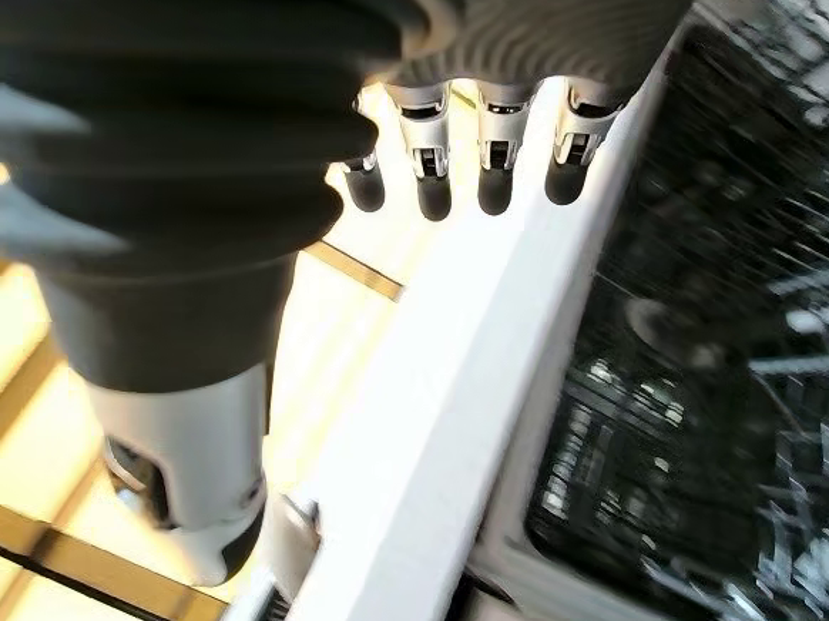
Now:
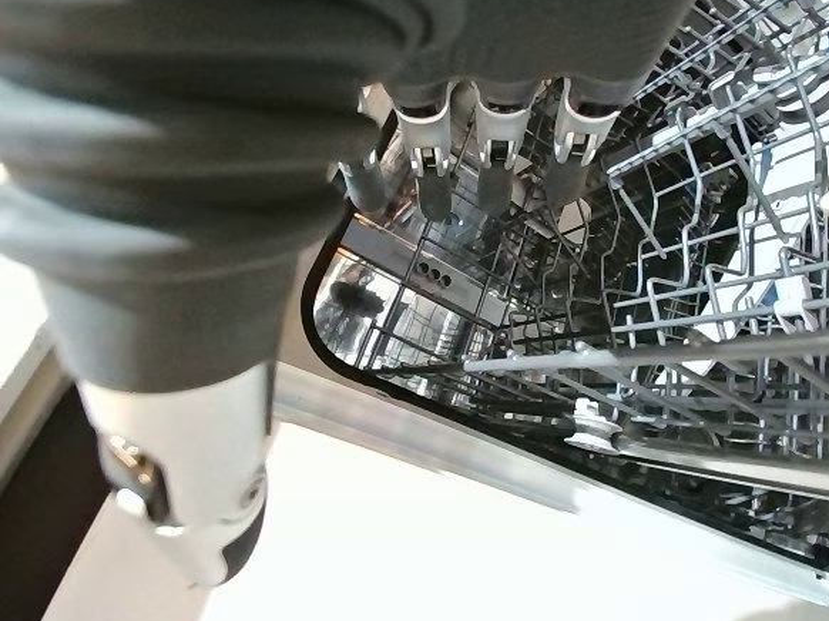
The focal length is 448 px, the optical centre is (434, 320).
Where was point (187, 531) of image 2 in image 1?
on the gripper
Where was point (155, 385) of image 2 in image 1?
on the gripper
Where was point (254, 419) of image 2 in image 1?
on the gripper
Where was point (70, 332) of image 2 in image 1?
on the gripper
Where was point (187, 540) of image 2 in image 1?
on the gripper
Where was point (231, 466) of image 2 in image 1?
on the gripper
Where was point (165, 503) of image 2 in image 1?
on the gripper
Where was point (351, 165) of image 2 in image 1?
on the gripper
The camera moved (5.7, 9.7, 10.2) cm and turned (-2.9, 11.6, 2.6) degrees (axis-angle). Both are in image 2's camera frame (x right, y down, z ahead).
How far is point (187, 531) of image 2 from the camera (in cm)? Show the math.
Match in image 1: it moves with the camera, so can't triangulate
Depth ≈ 8.1 cm
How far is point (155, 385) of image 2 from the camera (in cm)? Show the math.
Match in image 1: it moves with the camera, so can't triangulate
Depth ≈ 6.1 cm
